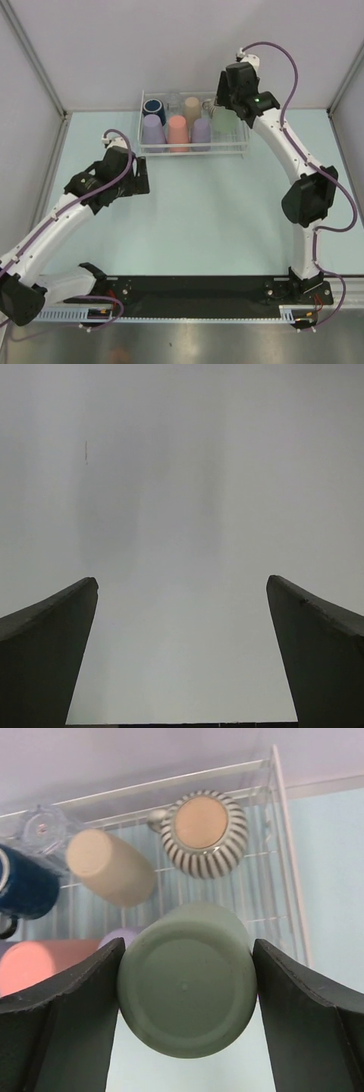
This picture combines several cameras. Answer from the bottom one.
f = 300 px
Question: The spot at pixel (161, 1010) is how far from the camera? I need it in millimetres. No need to be exact. Just the number.
Answer: 123

Question: The salmon cup near (45, 959) is less than 100 millimeters from camera, true?
Answer: no

Question: Next: depth of the tan cup near (109, 868) minus depth of the green cup near (187, 989). I need it in millimetres. No need to be exact. Just the number.
Answer: 182

Question: Checking: how far is the ribbed mug near (202, 833) from the navy mug near (3, 882)? I need it in millimetres. No need to be exact. Just the number.
Answer: 236

Question: Which one is closer to the lens, the navy mug near (3, 882) or the spot at pixel (65, 1063), in this image?
Answer: spot at pixel (65, 1063)

Question: depth check: the spot at pixel (195, 942) vs the ribbed mug near (202, 833), which is farther
Answer: ribbed mug near (202, 833)

